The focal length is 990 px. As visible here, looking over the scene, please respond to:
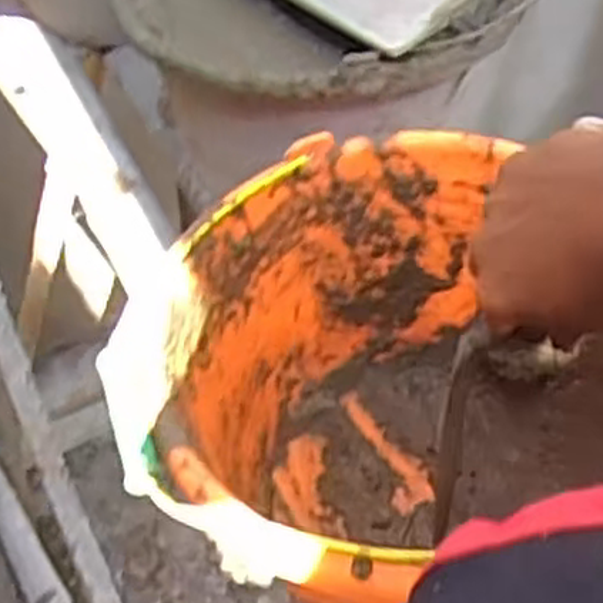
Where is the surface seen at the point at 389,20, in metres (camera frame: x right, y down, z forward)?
(0.064, -0.203, 0.701)

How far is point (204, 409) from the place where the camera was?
0.61 metres

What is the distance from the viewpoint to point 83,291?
2.68 metres

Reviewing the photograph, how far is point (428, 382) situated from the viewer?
725mm

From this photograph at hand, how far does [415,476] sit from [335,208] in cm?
20.1

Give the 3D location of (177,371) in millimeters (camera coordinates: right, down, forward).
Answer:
(-66, 37, 544)

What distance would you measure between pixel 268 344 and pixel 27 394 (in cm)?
74.9

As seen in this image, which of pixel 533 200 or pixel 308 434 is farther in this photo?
pixel 308 434

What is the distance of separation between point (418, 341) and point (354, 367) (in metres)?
0.05

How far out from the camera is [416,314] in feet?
2.32

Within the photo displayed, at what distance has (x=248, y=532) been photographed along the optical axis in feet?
1.50

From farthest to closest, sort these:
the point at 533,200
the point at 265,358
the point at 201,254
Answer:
1. the point at 265,358
2. the point at 201,254
3. the point at 533,200

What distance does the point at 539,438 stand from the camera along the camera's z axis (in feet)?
2.17

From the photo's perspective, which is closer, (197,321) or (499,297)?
(499,297)

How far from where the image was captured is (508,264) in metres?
0.46

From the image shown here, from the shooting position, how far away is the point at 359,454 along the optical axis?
69.5cm

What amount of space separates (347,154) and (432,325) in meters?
0.17

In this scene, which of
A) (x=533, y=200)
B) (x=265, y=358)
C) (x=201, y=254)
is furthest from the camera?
(x=265, y=358)

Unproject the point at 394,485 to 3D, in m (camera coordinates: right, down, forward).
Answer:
(0.065, 0.127, 0.690)

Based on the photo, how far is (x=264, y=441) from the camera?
68.2 centimetres

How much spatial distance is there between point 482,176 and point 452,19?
171 mm

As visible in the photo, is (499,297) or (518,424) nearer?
(499,297)

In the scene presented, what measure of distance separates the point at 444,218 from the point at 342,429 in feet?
0.56
